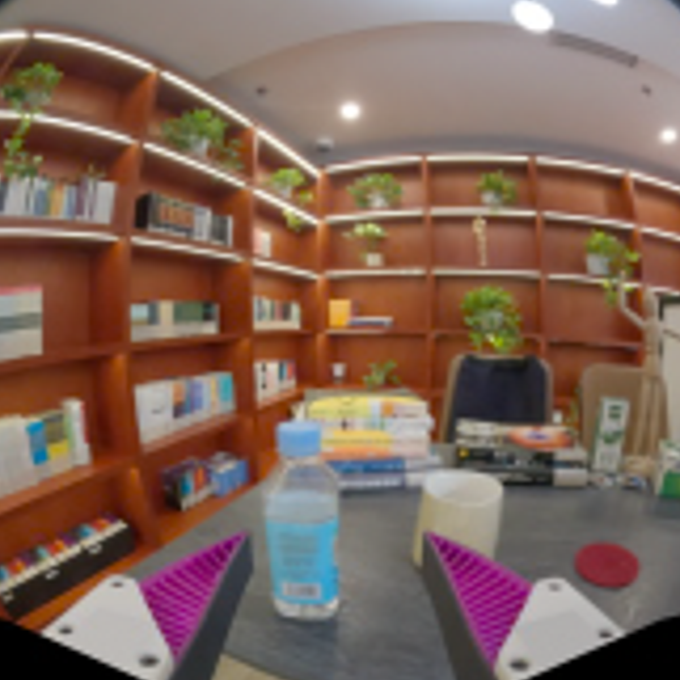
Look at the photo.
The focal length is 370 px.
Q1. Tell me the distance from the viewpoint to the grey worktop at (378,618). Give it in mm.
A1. 239 millimeters

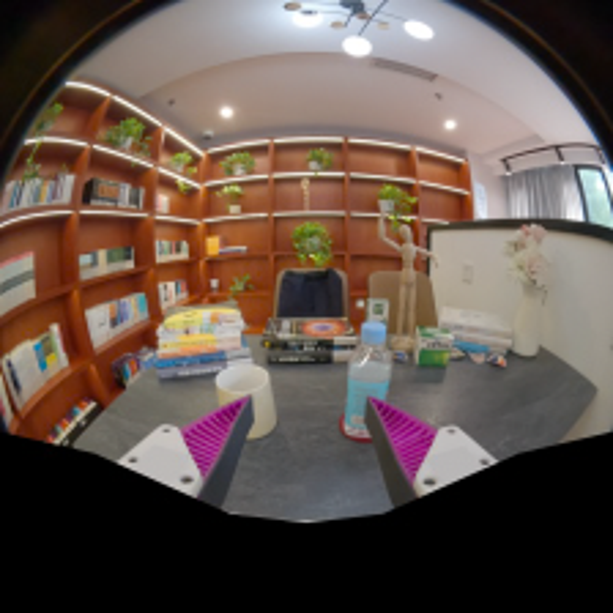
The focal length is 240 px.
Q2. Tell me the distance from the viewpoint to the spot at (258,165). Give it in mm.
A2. 2303 millimeters

